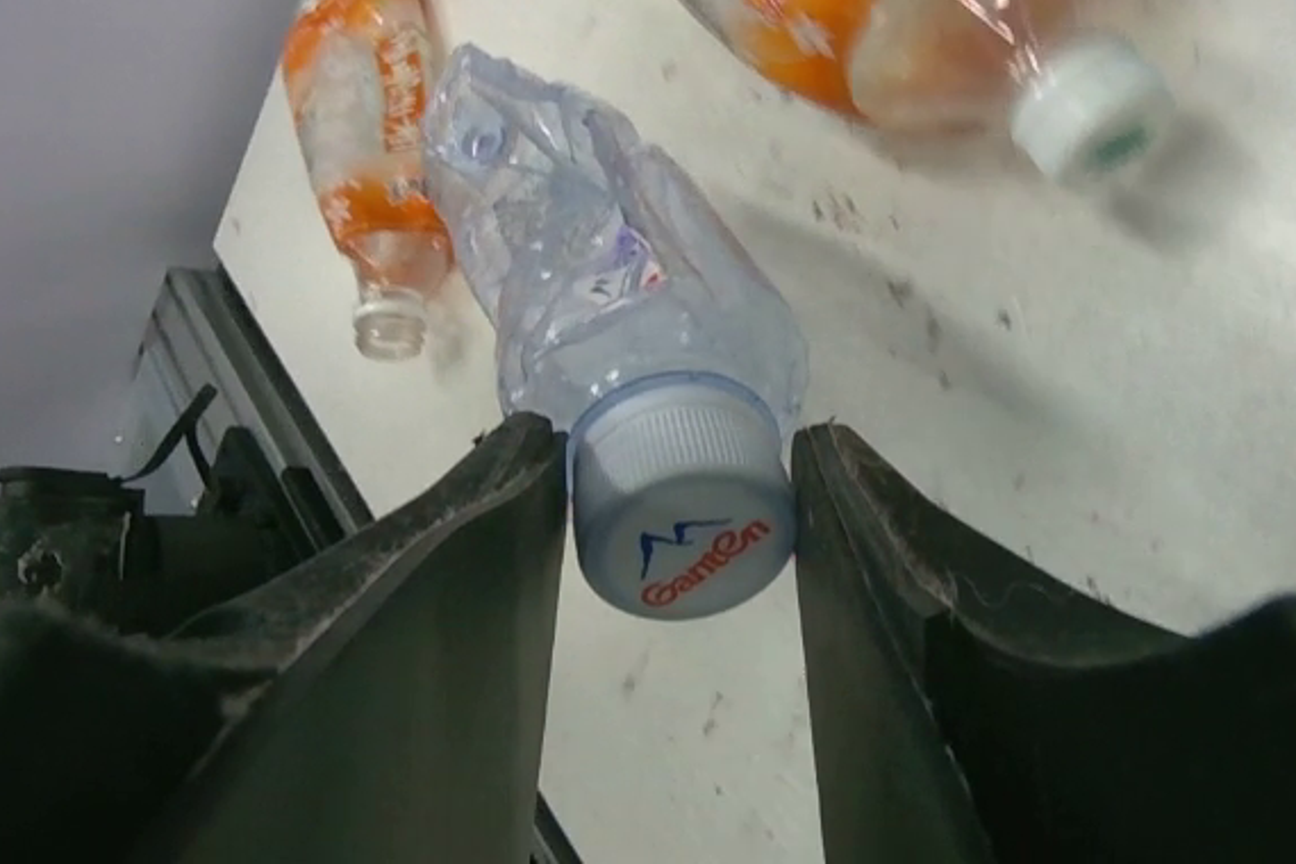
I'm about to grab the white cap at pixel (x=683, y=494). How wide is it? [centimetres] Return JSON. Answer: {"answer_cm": 2.8}
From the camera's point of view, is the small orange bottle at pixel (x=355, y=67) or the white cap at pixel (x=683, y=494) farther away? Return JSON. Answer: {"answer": "small orange bottle"}
